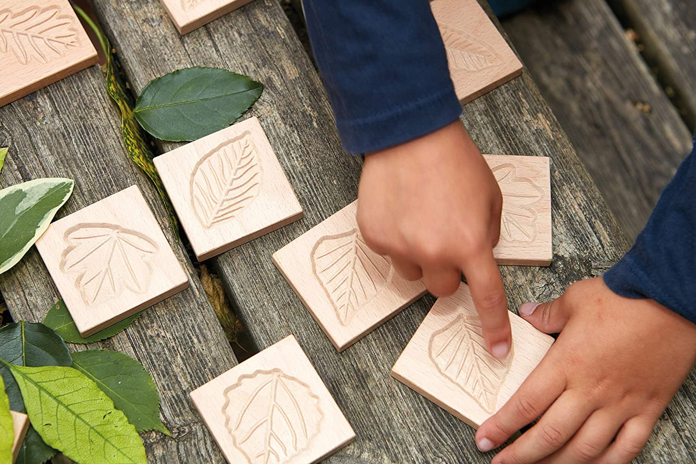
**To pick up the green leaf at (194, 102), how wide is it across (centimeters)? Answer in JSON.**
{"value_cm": 4.0}

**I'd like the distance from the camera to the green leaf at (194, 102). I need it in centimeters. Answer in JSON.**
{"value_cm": 49.7}

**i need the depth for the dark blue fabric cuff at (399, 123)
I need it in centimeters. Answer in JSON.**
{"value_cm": 43.3}

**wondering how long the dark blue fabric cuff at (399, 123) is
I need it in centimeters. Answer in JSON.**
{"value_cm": 6.1}

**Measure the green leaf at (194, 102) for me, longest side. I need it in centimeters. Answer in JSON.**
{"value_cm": 7.4}

